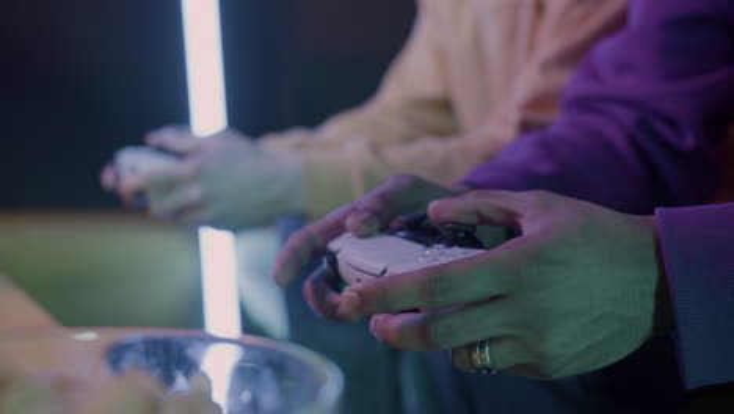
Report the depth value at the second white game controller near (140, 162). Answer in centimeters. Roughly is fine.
113
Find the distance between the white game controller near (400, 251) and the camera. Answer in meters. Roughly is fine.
0.63
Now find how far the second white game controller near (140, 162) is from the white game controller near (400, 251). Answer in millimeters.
557
